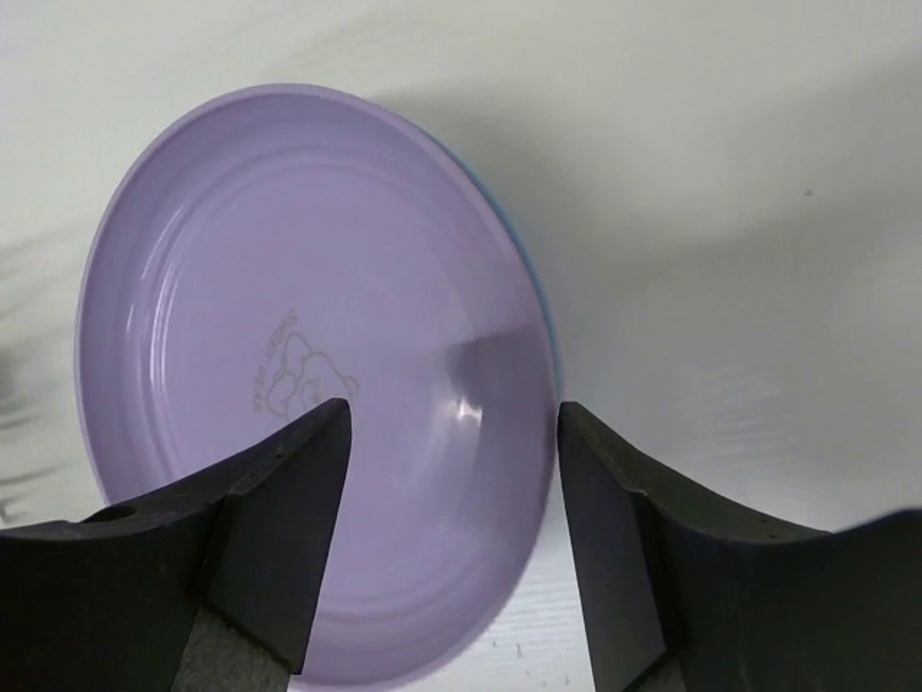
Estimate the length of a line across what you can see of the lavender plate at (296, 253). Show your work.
Real size ≈ 18.6 cm
Opposite edges: (127, 175), (521, 570)
Apparent size = √((521 - 127)² + (570 - 175)²) = 558 px
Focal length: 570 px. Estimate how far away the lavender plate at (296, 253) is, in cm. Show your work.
Depth = focal length × real size / apparent size = 570 × 18.6 / 558 = 19.0 cm
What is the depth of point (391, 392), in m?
0.200
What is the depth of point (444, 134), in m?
0.221
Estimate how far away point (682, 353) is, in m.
0.209
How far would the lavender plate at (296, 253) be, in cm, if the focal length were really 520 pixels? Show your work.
Depth = focal length × real size / apparent size = 520 × 18.6 / 558 = 17.3 cm
